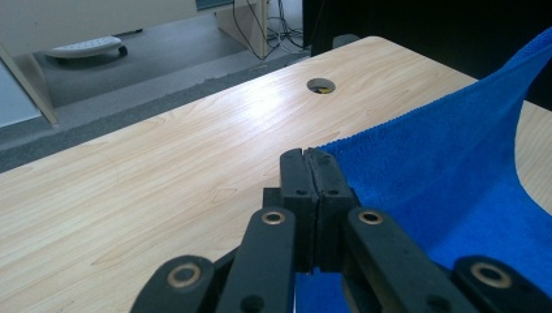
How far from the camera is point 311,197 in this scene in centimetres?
8.1

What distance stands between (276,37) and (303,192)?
6.602 ft

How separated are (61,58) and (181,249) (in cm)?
181.8

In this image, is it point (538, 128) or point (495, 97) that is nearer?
point (495, 97)

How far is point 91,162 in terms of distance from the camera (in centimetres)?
35.4

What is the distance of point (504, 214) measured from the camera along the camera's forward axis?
0.291 meters

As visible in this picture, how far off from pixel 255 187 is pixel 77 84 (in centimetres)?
161.8

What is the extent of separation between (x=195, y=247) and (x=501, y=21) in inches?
50.92

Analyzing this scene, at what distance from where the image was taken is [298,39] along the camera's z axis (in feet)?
6.301

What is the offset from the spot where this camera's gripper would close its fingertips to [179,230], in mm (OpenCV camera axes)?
(-111, 69, 179)

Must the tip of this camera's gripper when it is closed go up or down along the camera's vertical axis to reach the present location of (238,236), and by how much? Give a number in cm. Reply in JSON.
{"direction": "down", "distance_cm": 7.5}

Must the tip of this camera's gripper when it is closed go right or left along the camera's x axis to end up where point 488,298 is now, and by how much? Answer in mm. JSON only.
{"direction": "right", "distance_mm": 28}

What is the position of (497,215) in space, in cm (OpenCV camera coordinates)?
(23.0, 6.2, 29.1)

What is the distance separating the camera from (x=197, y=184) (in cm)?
33.3

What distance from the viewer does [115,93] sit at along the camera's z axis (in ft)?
4.770

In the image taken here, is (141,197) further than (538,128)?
No

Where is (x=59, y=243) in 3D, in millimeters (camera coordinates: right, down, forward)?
(-216, 86, 279)

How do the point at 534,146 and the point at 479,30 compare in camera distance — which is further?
the point at 479,30

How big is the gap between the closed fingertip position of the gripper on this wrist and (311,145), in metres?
0.275

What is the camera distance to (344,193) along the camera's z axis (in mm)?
81

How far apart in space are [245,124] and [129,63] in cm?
157.4

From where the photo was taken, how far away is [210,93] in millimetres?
1473

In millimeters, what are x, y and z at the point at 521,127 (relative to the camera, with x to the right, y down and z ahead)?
(370, -44, 423)

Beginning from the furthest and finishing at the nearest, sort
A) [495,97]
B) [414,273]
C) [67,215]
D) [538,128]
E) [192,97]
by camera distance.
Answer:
[192,97] → [538,128] → [67,215] → [495,97] → [414,273]

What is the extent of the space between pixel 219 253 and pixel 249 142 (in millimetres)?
158

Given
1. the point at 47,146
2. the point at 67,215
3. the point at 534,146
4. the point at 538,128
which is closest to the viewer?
the point at 67,215

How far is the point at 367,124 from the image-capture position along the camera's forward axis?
1.372 feet
